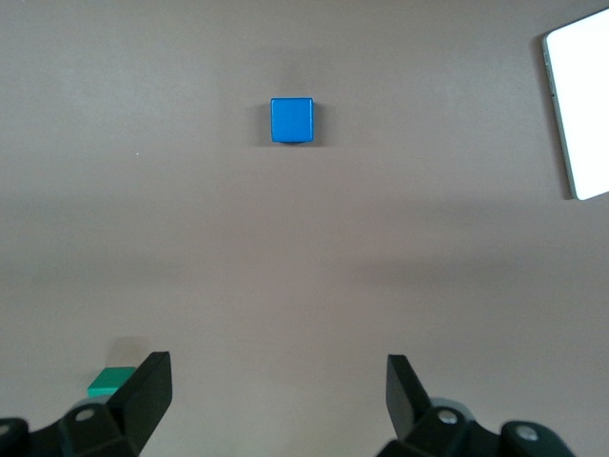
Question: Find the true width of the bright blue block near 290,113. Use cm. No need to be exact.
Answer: 5

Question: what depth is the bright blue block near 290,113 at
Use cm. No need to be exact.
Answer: 43

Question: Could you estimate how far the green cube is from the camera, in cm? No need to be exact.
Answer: 55

